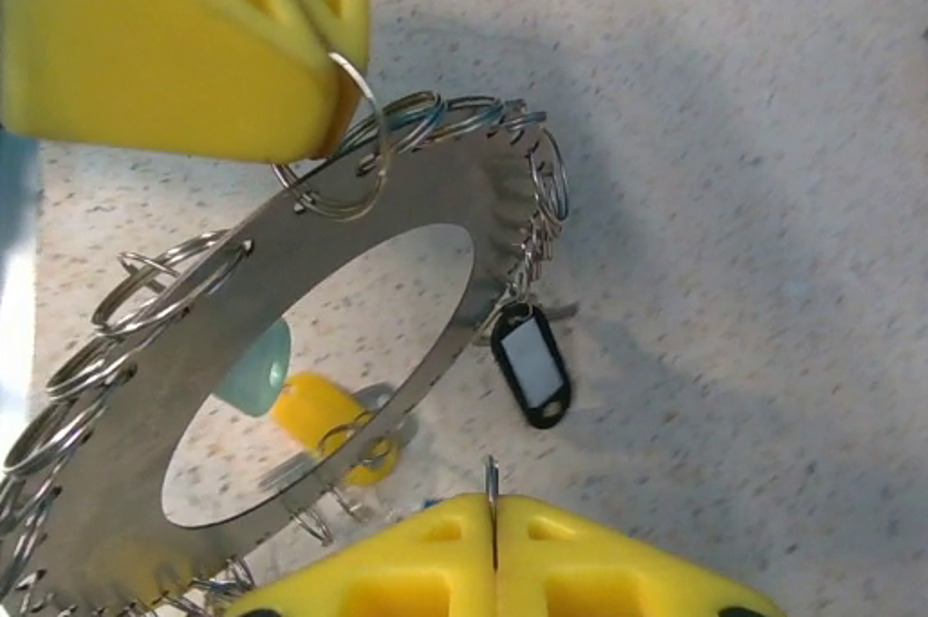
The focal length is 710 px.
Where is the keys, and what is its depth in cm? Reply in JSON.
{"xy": [533, 367], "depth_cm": 24.0}
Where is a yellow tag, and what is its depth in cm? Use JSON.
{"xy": [338, 421], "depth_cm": 22.6}
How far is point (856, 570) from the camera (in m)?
0.229
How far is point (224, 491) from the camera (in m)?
0.224
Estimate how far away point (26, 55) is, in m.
0.077
